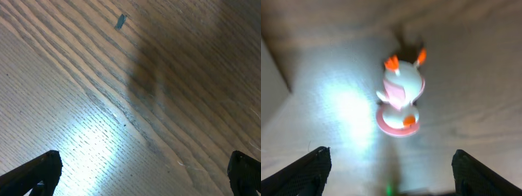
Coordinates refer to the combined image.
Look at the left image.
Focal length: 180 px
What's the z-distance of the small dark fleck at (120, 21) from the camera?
16.5 cm or so.
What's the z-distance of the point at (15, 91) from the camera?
18.6 cm or so.
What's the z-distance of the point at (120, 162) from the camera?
18.4 cm or so.
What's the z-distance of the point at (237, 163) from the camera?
7.9 cm or so.
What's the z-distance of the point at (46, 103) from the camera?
18.4 cm or so.
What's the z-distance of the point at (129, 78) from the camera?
17.1 cm or so.
